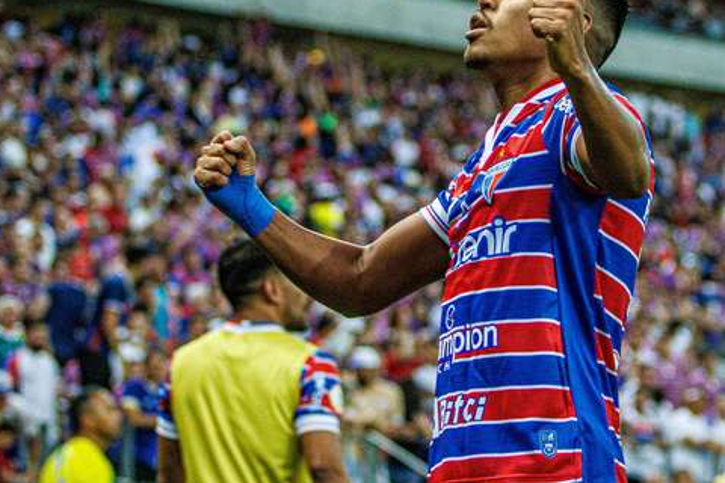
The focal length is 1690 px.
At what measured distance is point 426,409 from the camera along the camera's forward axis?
532 inches

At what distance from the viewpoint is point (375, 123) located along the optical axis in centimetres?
2321

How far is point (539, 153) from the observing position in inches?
148

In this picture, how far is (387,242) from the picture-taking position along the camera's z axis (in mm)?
4287

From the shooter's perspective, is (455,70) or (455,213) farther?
(455,70)

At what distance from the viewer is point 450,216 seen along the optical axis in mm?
4104

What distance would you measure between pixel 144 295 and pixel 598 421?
384 inches

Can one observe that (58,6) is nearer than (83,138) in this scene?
No

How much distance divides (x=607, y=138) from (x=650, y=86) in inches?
1193

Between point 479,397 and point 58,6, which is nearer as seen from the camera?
point 479,397

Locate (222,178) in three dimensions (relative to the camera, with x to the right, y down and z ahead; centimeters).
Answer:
(-34, -15, 406)

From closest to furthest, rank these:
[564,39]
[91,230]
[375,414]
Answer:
[564,39] → [375,414] → [91,230]

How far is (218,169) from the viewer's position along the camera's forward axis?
406 centimetres

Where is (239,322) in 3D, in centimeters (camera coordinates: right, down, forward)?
(-45, 29, 614)

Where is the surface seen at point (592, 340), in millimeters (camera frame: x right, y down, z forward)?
(511, 220, 3756)

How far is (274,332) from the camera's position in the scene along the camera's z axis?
607cm

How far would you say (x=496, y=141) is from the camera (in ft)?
13.0

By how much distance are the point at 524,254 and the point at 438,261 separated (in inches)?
21.7

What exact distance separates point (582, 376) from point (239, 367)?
2454mm

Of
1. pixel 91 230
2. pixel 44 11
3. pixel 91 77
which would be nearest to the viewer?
pixel 91 230

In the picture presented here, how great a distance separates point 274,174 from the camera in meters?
18.5

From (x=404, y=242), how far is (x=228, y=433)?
187cm

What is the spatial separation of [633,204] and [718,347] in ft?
58.1
